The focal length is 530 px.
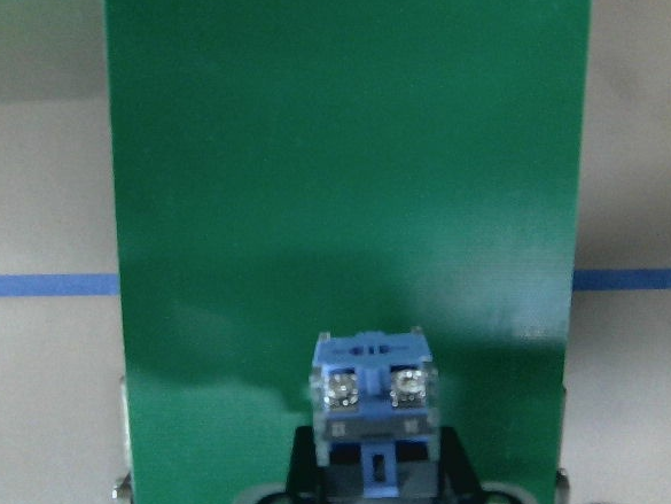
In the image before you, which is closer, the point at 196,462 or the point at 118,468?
the point at 196,462

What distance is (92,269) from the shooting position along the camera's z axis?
243 millimetres

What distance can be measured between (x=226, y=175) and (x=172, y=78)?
3.3 cm

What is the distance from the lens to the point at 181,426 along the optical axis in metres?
0.180

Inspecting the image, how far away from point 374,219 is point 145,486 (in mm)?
121

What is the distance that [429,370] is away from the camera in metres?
0.138

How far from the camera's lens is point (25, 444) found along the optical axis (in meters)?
0.254

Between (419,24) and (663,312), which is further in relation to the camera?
(663,312)

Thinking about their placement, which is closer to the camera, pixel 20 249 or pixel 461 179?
pixel 461 179

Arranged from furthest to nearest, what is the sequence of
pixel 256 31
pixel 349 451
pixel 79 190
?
1. pixel 79 190
2. pixel 256 31
3. pixel 349 451

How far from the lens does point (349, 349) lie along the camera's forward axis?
144 mm

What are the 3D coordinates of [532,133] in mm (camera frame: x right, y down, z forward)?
(63, -38, 169)

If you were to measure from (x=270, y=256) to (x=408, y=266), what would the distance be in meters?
0.045

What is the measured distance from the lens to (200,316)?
0.174m

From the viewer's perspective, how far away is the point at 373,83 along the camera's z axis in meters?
0.165

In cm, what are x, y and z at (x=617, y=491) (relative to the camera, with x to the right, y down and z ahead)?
(14.7, 12.5, 27.1)

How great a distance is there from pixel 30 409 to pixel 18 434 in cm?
1.4

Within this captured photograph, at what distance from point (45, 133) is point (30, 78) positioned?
24 mm

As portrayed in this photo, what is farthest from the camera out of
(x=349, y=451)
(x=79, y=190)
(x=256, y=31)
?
(x=79, y=190)

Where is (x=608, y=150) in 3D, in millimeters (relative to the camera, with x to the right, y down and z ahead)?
(127, -47, 245)

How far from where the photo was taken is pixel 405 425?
0.134 metres

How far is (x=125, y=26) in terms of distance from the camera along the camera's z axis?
6.32 inches

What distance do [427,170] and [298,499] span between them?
0.104m
